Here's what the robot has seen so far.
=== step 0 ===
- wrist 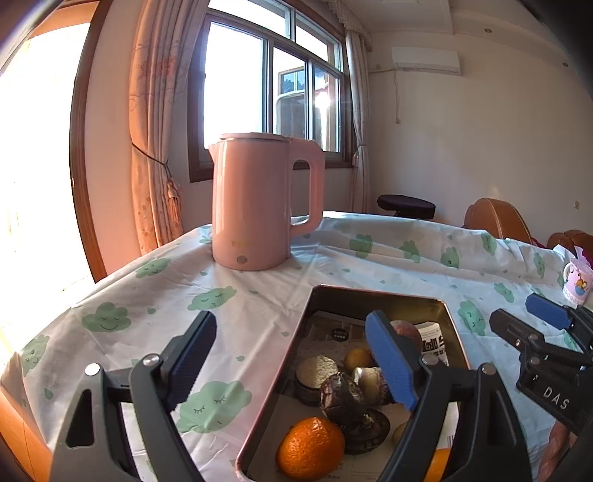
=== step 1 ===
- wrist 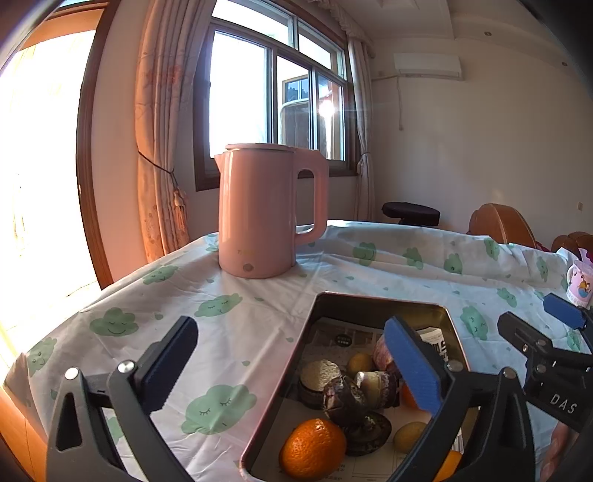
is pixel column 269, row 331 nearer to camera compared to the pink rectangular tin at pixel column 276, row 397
nope
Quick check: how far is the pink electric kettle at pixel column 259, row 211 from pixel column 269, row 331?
18.4 cm
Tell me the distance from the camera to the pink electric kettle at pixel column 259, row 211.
34.3 cm
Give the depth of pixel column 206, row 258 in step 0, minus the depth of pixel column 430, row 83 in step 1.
-121.9 cm
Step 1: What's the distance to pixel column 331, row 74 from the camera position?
162.8 cm
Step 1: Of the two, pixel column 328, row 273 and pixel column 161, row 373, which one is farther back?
pixel column 328, row 273
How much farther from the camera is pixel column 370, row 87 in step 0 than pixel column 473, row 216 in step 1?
42.3 cm
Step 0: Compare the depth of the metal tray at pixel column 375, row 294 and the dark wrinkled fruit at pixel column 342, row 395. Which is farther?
the metal tray
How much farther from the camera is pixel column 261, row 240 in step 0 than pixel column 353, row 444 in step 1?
24.5 cm
